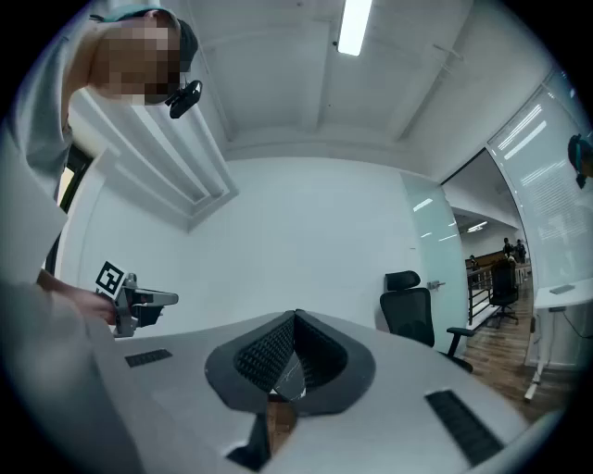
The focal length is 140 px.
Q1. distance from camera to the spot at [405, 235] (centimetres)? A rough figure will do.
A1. 129 centimetres

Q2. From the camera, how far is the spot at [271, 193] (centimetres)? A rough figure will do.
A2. 136 centimetres

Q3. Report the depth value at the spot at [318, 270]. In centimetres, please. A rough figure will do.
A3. 116 centimetres

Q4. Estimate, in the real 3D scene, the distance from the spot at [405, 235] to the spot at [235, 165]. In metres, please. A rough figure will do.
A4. 2.08 metres

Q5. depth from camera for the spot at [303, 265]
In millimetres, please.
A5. 1172 millimetres

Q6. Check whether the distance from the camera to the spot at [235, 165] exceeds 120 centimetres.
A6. Yes

